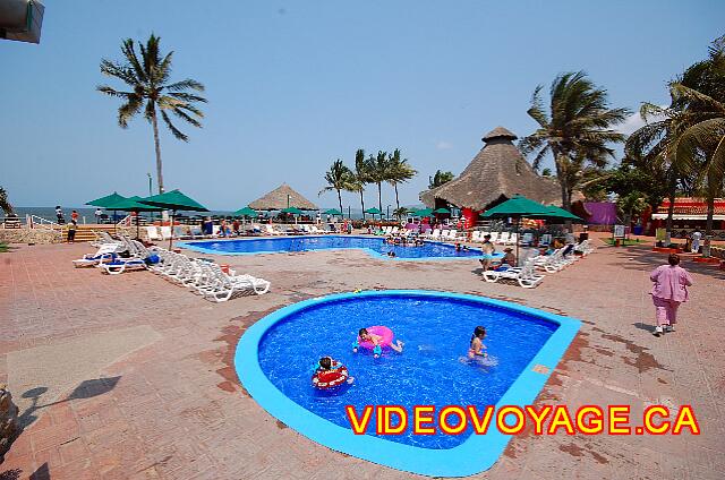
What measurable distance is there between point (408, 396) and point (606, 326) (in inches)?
172

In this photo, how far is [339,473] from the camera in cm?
264

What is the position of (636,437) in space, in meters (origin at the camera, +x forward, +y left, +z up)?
(3.15, -2.56, -1.85)

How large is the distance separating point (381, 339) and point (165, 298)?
5.31 m

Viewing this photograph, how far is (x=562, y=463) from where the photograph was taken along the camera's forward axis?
109 inches

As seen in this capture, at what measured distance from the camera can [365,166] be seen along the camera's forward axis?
1845 inches

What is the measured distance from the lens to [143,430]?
3.14 meters

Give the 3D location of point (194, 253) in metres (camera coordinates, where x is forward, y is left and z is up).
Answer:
(16.78, 8.39, -0.65)

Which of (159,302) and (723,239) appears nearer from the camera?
(159,302)

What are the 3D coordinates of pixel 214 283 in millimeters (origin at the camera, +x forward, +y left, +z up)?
(8508, 3738, -1103)

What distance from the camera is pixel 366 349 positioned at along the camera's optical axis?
6102 millimetres

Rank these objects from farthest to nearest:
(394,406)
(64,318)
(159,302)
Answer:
(159,302) → (64,318) → (394,406)

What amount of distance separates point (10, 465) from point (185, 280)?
7.34 metres

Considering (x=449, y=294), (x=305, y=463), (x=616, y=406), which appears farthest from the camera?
(x=449, y=294)

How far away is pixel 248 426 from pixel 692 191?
23024 millimetres

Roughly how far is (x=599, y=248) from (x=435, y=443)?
22.2 m

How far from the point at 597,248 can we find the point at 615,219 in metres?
23.7

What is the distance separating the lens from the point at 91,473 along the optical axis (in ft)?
8.46

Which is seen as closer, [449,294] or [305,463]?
[305,463]

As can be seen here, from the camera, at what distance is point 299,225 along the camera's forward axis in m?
31.0

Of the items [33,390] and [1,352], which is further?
[1,352]

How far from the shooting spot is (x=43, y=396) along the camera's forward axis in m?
3.63

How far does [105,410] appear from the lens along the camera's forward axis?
3445 millimetres
